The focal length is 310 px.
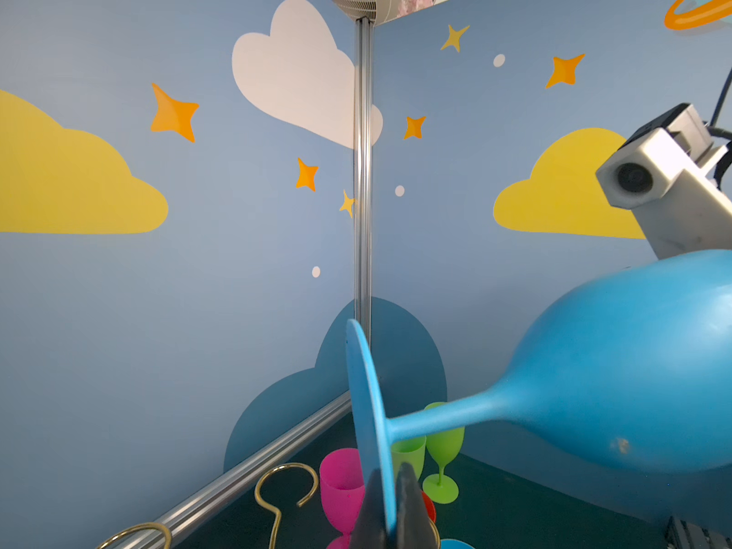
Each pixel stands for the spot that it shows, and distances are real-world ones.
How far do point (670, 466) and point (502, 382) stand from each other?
5.6 centimetres

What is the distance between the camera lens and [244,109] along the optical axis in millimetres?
558

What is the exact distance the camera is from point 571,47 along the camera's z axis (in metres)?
0.560

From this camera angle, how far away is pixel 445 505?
1.842 ft

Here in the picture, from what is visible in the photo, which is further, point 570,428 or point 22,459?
point 22,459

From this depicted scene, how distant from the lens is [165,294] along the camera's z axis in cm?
47.7

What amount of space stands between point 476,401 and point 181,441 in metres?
0.570

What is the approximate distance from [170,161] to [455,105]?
54.5 cm

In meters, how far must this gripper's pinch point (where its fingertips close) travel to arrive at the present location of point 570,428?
0.065

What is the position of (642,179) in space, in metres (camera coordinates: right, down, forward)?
(0.167, -0.053, 0.180)

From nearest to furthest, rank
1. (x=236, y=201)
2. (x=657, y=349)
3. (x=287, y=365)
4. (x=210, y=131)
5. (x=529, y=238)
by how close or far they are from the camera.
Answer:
(x=657, y=349) → (x=210, y=131) → (x=236, y=201) → (x=529, y=238) → (x=287, y=365)

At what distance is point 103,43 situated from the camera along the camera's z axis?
0.409 meters

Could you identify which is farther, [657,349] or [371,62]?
[371,62]

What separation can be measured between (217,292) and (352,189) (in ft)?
1.351

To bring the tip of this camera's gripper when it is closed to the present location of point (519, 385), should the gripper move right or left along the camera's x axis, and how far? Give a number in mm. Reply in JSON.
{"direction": "right", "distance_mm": 49}

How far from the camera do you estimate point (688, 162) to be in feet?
0.530

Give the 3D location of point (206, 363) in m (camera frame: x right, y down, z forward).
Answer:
(-0.268, 0.145, 0.534)

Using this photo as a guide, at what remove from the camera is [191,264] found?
503 mm

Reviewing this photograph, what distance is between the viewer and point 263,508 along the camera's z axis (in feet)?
1.854

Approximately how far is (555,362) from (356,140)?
778mm

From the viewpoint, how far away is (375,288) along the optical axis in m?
0.853

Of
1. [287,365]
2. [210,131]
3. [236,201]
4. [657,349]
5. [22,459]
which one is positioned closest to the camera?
[657,349]

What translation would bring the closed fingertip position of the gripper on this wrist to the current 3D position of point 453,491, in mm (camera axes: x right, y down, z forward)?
(175, 359, 501)

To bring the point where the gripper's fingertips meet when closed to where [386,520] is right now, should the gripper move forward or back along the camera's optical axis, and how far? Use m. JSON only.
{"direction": "back", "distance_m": 0.021}

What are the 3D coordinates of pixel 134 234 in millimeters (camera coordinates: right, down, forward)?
(-305, -46, 441)

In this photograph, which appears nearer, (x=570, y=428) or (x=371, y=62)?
(x=570, y=428)
